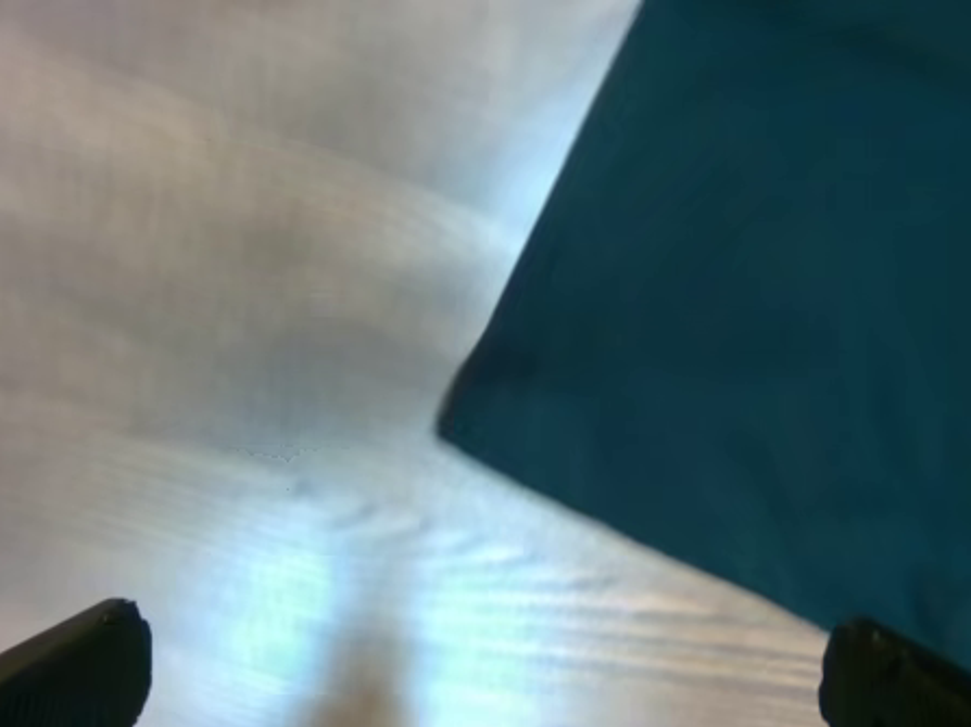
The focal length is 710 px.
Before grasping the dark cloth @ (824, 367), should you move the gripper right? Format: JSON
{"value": true}
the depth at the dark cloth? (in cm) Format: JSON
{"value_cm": 38.3}
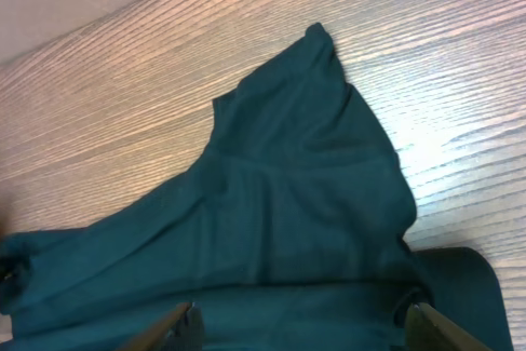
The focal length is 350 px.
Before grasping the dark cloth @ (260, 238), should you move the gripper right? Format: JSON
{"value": false}
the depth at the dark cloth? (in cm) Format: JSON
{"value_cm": 37.1}
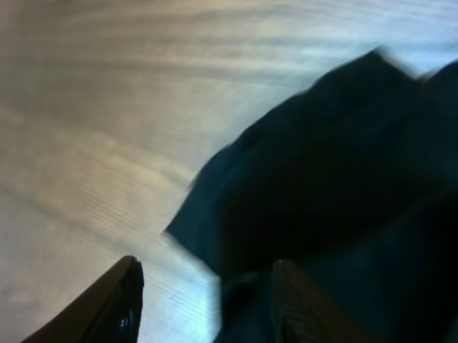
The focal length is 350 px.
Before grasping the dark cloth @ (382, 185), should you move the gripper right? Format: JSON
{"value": true}
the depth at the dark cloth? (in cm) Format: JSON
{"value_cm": 19.4}
